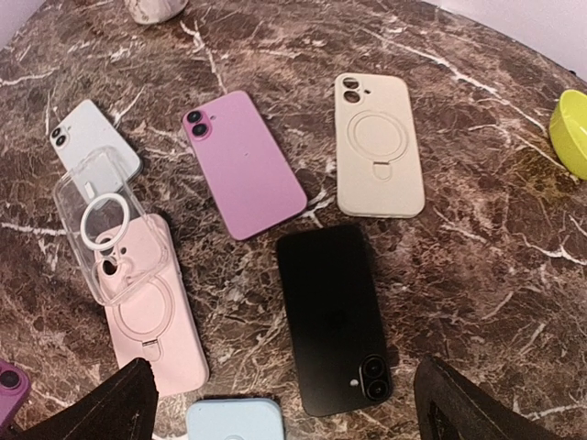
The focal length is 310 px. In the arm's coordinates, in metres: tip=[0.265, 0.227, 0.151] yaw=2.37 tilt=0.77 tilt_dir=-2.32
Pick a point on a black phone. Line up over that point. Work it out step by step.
Black phone: at (326, 280)
Where the gripper would land: (289, 348)
Error right in the image ≈ 0.028 m
Error up in the image ≈ 0.053 m
Image right, in the arm's axes = (cos(yaw), sin(yaw)) = (cos(2.37), sin(2.37)) = (-0.717, 0.697)
Image up, in the arm's axes = (-sin(yaw), cos(yaw)) = (-0.697, -0.717)
Move = error right × image right + error up × image up = 0.028 × (-0.717, 0.697) + 0.053 × (-0.697, -0.717) = (-0.057, -0.018) m
Goal = tip + move = (0.265, 0.227) + (-0.057, -0.018) = (0.208, 0.209) m
Distance to move = √((-0.057)² + (-0.018)²) = 0.060 m
Lined up before the move (within 0.02 m)? 0.060 ≥ 0.02, so no
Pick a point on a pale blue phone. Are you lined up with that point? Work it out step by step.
Pale blue phone: at (233, 419)
Where the gripper would land: (289, 348)
Error right in the image ≈ -0.043 m
Error up in the image ≈ -0.057 m
Image right, in the arm's axes = (cos(yaw), sin(yaw)) = (cos(2.37), sin(2.37)) = (-0.717, 0.697)
Image up, in the arm's axes = (-sin(yaw), cos(yaw)) = (-0.697, -0.717)
Move = error right × image right + error up × image up = -0.043 × (-0.717, 0.697) + (-0.057) × (-0.697, -0.717) = (0.071, 0.011) m
Goal = tip + move = (0.265, 0.227) + (0.071, 0.011) = (0.336, 0.238) m
Distance to move = √(0.071² + 0.011²) = 0.072 m
Lined up (within 0.02 m)? 0.072 ≥ 0.02, so no
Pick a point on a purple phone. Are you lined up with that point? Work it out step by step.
Purple phone: at (255, 188)
Where the gripper would land: (289, 348)
Error right in the image ≈ -0.028 m
Error up in the image ≈ 0.129 m
Image right, in the arm's axes = (cos(yaw), sin(yaw)) = (cos(2.37), sin(2.37)) = (-0.717, 0.697)
Image up, in the arm's axes = (-sin(yaw), cos(yaw)) = (-0.697, -0.717)
Move = error right × image right + error up × image up = -0.028 × (-0.717, 0.697) + 0.129 × (-0.697, -0.717) = (-0.070, -0.112) m
Goal = tip + move = (0.265, 0.227) + (-0.070, -0.112) = (0.195, 0.115) m
Distance to move = √((-0.070)² + (-0.112)²) = 0.132 m
Lined up (within 0.02 m)? 0.132 ≥ 0.02, so no
